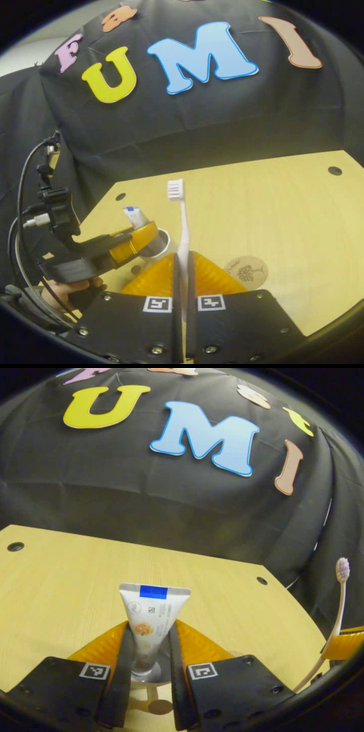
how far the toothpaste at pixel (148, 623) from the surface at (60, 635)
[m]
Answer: 0.202 m
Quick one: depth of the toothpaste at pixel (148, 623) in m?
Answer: 0.100 m
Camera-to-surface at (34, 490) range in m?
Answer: 0.372 m
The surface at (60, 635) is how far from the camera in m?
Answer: 0.167 m
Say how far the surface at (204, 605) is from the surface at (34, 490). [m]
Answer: 0.725 m
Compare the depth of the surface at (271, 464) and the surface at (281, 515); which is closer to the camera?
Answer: the surface at (271, 464)
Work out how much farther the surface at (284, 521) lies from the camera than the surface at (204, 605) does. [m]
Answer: 0.261 m
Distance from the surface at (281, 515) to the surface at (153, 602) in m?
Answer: 0.746 m
